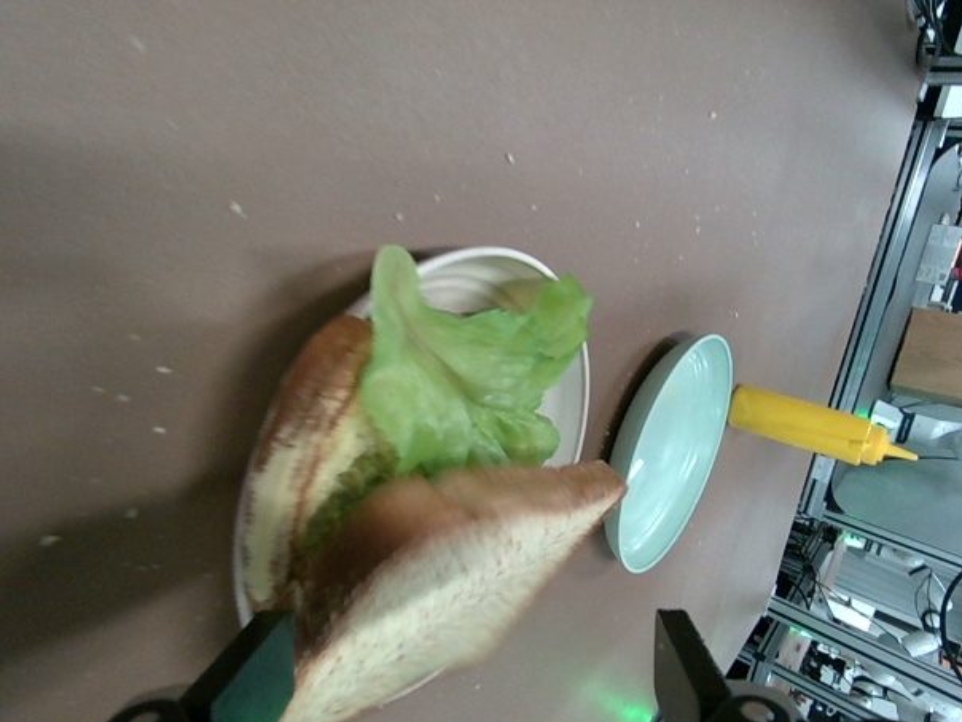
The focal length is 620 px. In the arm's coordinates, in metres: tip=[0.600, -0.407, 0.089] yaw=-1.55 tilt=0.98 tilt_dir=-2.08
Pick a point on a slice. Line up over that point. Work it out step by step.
Slice: at (426, 577)
Spot straight below the gripper: (422, 588)
Offset right in the image: about 0.001 m
Offset up in the image: about 0.003 m
Image right, in the arm's axes = (cos(yaw), sin(yaw)) = (cos(-1.55), sin(-1.55)) = (0.021, -1.000)
Image up, in the arm's axes = (-sin(yaw), cos(yaw)) = (1.000, 0.021)
Move = offset right * image right + offset up * image up = 0.001 * (0.021, -1.000) + 0.003 * (1.000, 0.021) = (0.003, -0.001) m
Target = tip + move = (0.600, -0.407) + (0.003, -0.001) = (0.603, -0.408) m
Length of the move = sqrt(0.003^2 + (-0.001)^2) = 0.003 m
Lined up before the move (within 0.02 m)? 0.003 < 0.02, so yes
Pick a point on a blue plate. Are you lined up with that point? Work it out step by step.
Blue plate: at (674, 423)
Spot straight below the gripper: (422, 588)
Offset right in the image: about 0.348 m
Offset up in the image: about -0.152 m, after correcting for the viewing angle (in raw pixels, the point is above the landing spot)
Image right, in the arm's axes = (cos(yaw), sin(yaw)) = (cos(-1.55), sin(-1.55)) = (0.021, -1.000)
Image up, in the arm's axes = (-sin(yaw), cos(yaw)) = (1.000, 0.021)
Move = offset right * image right + offset up * image up = 0.348 * (0.021, -1.000) + (-0.152) * (1.000, 0.021) = (-0.145, -0.351) m
Target = tip + move = (0.600, -0.407) + (-0.145, -0.351) = (0.455, -0.758) m
Length of the move = sqrt((-0.145)^2 + (-0.351)^2) = 0.380 m
Lined up (within 0.02 m)? 0.380 >= 0.02, so no
